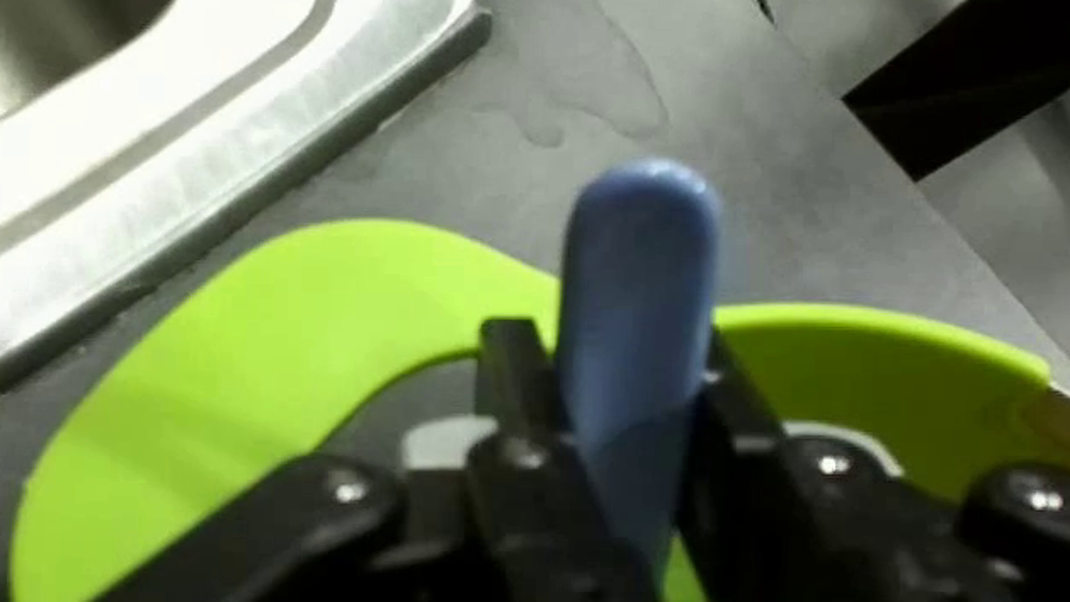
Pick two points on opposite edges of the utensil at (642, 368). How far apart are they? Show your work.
Physical size ≈ 1.8 cm
Edges: (558, 362), (707, 374)
Size in the image = √((707 − 558)² + (374 − 362)²) = 149 px
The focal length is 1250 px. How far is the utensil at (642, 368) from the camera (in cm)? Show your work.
Distance from the camera = focal length × physical size / size in the image = 1250 × 1.8 / 149 = 15.1 cm
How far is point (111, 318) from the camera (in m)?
0.248
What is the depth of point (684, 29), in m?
0.305
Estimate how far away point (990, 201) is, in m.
1.486
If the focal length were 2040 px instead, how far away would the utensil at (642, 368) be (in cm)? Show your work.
Distance from the camera = focal length × physical size / size in the image = 2040 × 1.8 / 149 = 24.6 cm
